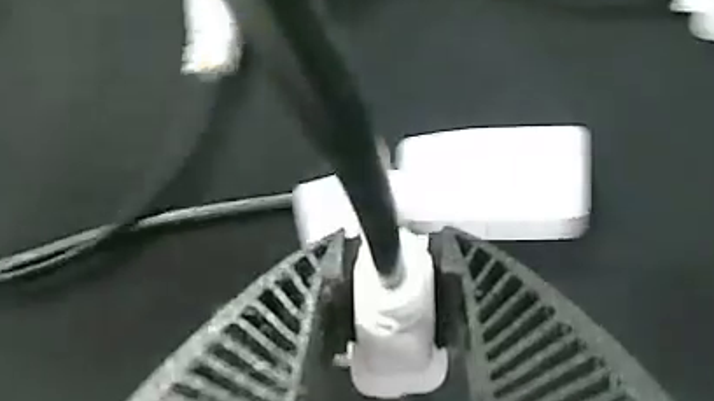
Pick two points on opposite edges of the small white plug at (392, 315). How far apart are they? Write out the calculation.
Physical span ≈ 1.2 cm
Endpoints: (355, 321), (434, 309)
Span in pixels = √((434 - 355)² + (321 - 309)²) = 80 px
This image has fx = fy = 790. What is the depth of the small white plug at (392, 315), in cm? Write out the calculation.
Depth = focal length · physical span / span in pixels = 790 · 1.2 / 80 = 11.8 cm
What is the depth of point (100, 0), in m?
0.277
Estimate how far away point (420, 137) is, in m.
0.234
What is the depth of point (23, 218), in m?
0.241
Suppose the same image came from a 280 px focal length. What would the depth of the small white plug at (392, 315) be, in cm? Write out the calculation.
Depth = focal length · physical span / span in pixels = 280 · 1.2 / 80 = 4.2 cm
